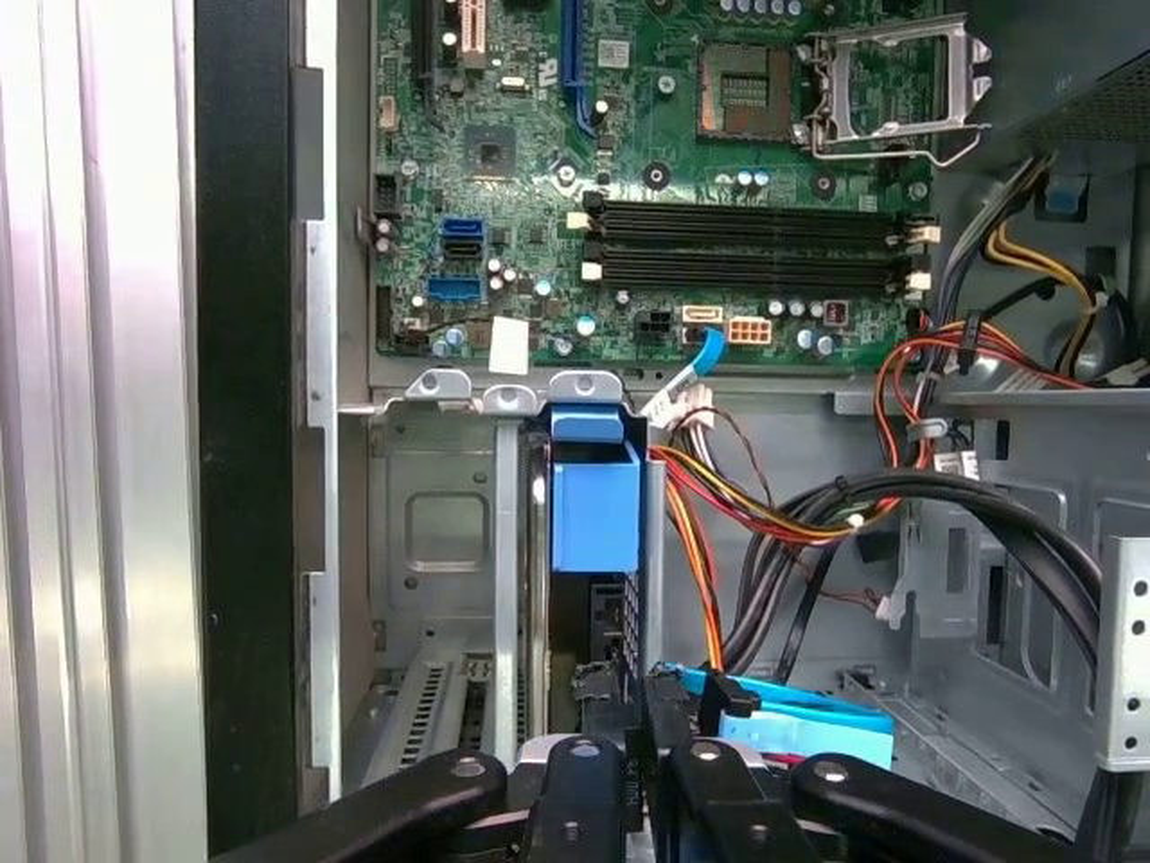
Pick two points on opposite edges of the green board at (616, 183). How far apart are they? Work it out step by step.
Actual size ≈ 23.5 cm
Opposite edges: (394, 183), (928, 183)
Size in the image = 928 − 394 = 534 px
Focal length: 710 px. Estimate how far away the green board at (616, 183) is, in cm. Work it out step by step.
Depth = focal length × actual size ÷ size in the image = 710 × 23.5 ÷ 534 = 31.2 cm
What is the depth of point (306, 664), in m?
0.156
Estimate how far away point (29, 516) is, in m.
0.309
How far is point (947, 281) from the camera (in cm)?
31.3
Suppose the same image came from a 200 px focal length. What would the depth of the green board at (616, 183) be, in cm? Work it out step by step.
Depth = focal length × actual size ÷ size in the image = 200 × 23.5 ÷ 534 = 8.8 cm
